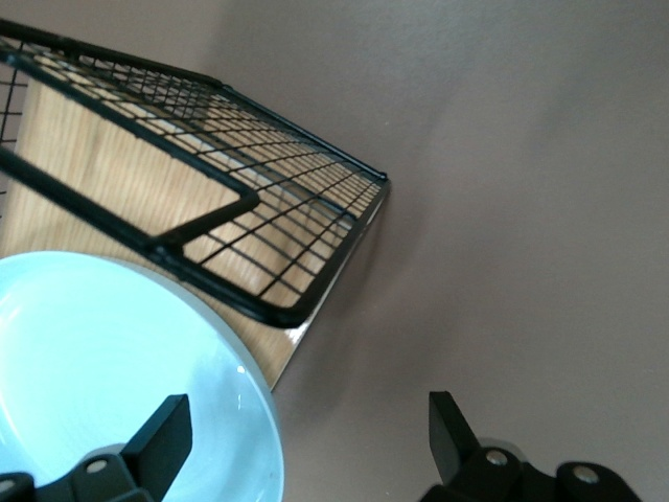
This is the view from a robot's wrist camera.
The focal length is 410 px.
Distance from the claw tips to the plate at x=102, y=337 is estimated at 10.7 cm.
